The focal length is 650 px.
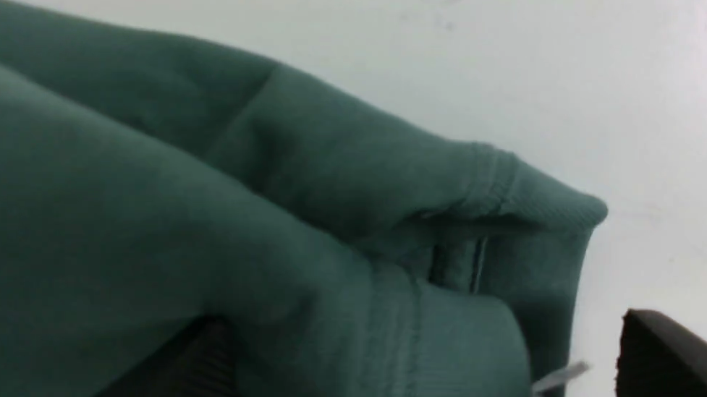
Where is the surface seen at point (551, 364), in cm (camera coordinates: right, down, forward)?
(4.2, 3.5, 13.6)

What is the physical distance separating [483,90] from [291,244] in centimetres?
5.1

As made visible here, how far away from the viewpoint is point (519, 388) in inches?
5.07

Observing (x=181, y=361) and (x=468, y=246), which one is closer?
(x=181, y=361)

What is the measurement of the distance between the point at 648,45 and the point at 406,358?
79mm

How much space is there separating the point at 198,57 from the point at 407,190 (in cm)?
5.1

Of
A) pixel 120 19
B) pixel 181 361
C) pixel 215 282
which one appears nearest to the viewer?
pixel 181 361

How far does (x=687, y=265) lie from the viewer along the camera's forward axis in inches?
5.26

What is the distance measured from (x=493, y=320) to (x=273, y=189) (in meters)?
0.051

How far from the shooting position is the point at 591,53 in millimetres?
131

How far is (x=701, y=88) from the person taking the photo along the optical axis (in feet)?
0.424

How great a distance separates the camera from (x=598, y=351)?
0.454 ft

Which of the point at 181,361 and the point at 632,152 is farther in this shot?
the point at 632,152

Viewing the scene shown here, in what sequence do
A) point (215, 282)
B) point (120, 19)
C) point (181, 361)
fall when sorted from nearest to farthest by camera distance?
point (181, 361) < point (215, 282) < point (120, 19)

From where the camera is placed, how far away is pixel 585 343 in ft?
0.454

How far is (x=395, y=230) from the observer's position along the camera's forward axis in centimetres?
12.8

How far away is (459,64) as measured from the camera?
13.5 centimetres

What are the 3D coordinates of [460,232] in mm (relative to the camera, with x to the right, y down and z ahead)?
(21, 7, 129)

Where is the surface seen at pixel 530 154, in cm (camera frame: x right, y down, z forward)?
(3.7, -0.9, 13.5)

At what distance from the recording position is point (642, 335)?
10.3cm

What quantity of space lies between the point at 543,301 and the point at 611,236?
2.0 cm

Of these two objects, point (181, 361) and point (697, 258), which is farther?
point (697, 258)

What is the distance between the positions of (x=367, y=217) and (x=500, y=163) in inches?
1.12
